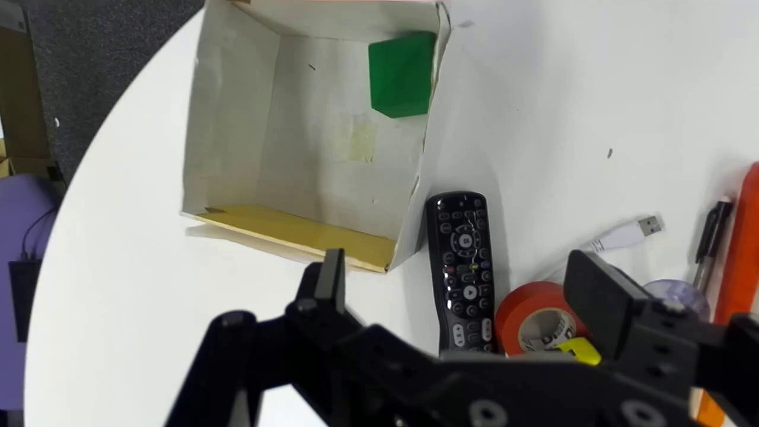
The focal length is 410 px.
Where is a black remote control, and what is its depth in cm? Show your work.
Position in the image: (465, 255)
Endpoints: (432, 277), (493, 271)
Span in pixels = √((493 − 432)² + (277 − 271)²) = 61 px
Real span ≈ 4.9 cm
Distance = focal length × real span ÷ span in pixels = 410 × 4.9 ÷ 61 = 32.9 cm
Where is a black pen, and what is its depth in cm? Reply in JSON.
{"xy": [711, 228], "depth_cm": 28.5}
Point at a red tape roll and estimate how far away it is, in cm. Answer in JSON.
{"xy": [515, 317], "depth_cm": 29.9}
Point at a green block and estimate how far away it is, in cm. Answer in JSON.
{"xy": [403, 73], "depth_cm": 30.2}
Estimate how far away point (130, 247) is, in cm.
47.4
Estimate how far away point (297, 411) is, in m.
0.409
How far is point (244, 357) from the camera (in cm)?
9.3
